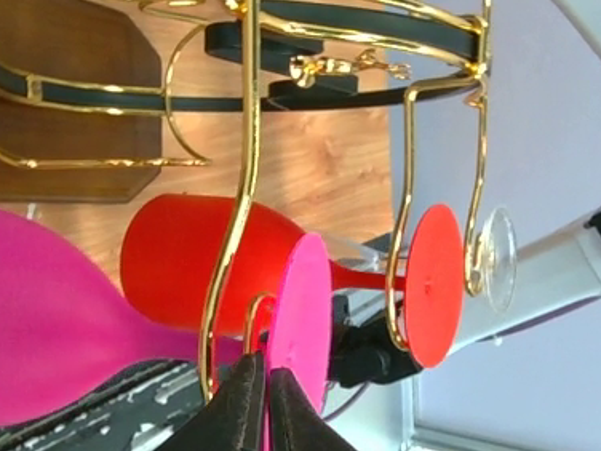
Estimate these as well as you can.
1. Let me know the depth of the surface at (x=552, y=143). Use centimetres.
80.5 centimetres
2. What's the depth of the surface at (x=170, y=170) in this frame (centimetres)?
51.9 centimetres
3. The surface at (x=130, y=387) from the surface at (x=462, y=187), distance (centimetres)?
55.7 centimetres
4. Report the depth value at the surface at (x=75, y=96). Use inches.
15.8 inches
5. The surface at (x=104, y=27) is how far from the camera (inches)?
17.9 inches
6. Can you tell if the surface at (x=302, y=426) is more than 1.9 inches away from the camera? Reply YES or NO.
YES
